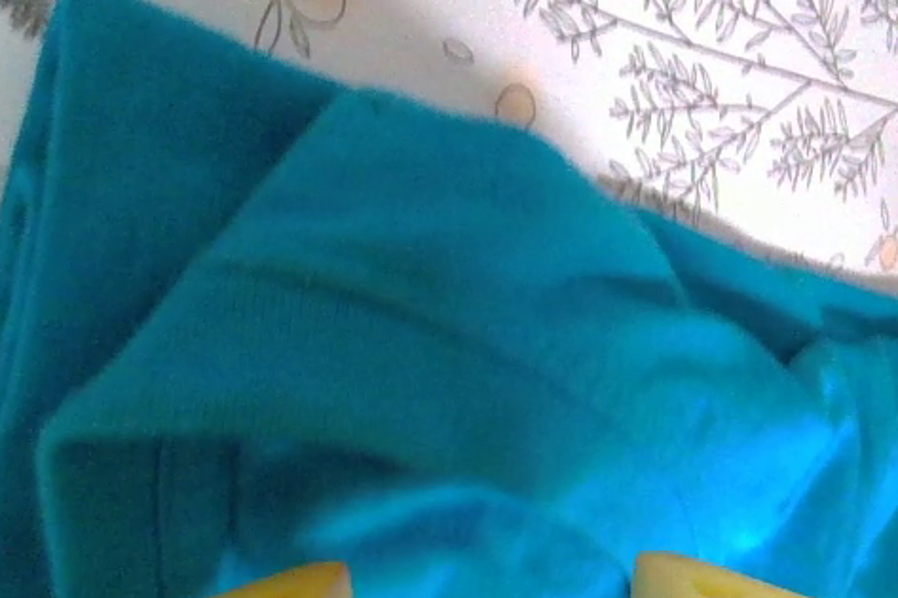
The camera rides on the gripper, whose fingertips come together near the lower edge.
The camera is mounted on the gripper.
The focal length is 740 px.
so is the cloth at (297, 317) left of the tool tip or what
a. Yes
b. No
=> a. Yes
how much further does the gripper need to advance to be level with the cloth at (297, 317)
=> 0.9 cm.
